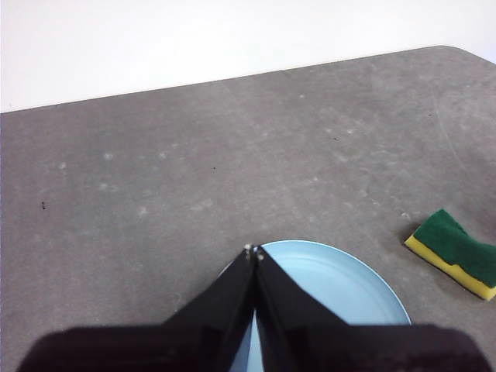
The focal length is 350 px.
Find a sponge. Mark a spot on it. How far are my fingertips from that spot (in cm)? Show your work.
Where the fingertips would meet: at (253, 257), depth ≈ 13.3 cm
Sponge: at (442, 242), depth ≈ 42.1 cm
Ahead = object depth − fingertip depth = 42.1 − 13.3 = 28.8 cm
Right of the fingertips ≈ 22.3 cm
Down from the fingertips ≈ 3.9 cm
Distance = √(ahead² + right² + down²) = √(28.8² + 22.3² + 3.9²) = 36.6 cm
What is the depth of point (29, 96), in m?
0.64
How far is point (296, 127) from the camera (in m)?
0.66
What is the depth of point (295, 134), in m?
0.64
